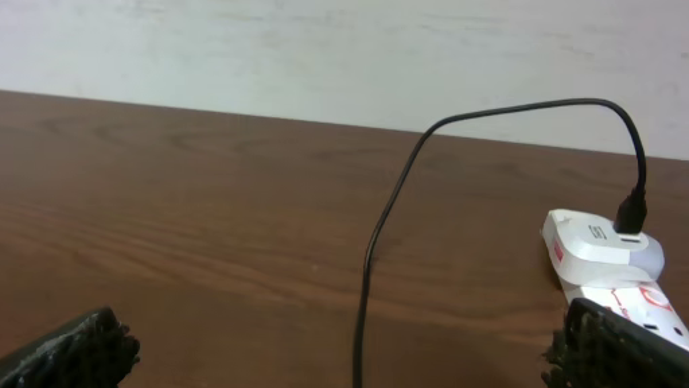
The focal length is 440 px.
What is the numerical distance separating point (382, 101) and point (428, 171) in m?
0.155

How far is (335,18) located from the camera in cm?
56.0

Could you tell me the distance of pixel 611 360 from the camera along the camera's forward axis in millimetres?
78

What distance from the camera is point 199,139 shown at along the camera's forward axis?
1.862 ft

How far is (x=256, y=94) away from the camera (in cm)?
63.5

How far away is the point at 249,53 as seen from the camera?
60.3cm

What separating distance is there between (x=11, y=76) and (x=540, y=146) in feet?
2.675

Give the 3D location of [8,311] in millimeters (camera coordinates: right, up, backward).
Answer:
(-249, -87, -315)

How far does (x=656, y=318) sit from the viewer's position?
11.38 inches

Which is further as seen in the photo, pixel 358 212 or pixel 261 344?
pixel 358 212

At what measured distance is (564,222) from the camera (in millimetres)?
336

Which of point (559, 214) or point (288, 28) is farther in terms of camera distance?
point (288, 28)

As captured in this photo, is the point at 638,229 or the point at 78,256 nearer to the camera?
the point at 638,229

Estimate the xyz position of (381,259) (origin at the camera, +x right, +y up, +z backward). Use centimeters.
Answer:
(3.1, -5.5, -37.3)

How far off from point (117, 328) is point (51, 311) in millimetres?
293

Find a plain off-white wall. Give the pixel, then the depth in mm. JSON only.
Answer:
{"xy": [311, 26], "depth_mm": 570}

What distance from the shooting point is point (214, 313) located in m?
0.319

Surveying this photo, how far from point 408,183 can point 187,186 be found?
0.239 m
